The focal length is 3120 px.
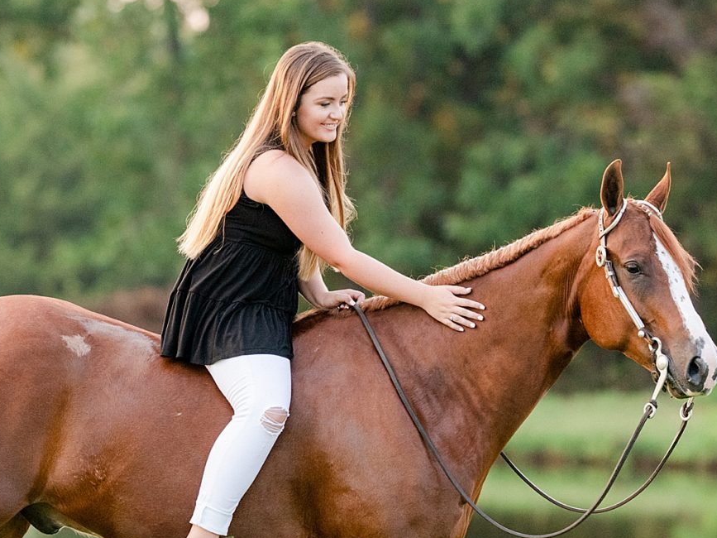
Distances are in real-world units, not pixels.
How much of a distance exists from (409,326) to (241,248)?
65 cm

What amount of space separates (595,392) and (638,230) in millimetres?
45772

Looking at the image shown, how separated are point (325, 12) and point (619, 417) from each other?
46.7 feet

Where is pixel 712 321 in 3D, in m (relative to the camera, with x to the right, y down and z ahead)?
(6.50, 0.97, 57.96)

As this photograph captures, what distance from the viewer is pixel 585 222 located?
32.1 ft

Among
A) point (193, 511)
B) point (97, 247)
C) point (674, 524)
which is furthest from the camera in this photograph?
point (97, 247)

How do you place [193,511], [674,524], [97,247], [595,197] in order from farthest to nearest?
[97,247] > [595,197] > [674,524] > [193,511]

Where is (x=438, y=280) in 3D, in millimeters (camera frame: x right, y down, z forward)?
(262, 37, 10257)

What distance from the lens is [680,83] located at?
51.9m

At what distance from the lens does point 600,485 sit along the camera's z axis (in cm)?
4100

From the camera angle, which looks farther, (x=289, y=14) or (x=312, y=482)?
(x=289, y=14)

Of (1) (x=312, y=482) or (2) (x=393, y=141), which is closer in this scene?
(1) (x=312, y=482)

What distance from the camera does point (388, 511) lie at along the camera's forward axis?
9.43 meters

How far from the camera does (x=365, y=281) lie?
9545 mm

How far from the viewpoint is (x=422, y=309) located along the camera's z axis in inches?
398

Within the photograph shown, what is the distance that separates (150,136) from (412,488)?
177ft

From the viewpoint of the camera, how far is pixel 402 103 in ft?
197

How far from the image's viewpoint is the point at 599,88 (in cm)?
5819

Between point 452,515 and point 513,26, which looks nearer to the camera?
point 452,515

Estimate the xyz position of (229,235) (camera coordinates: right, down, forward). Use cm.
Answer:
(-40, -11, 979)

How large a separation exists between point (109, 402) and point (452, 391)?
1.08 metres

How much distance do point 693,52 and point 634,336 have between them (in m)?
45.3

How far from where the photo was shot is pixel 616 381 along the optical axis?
187 feet
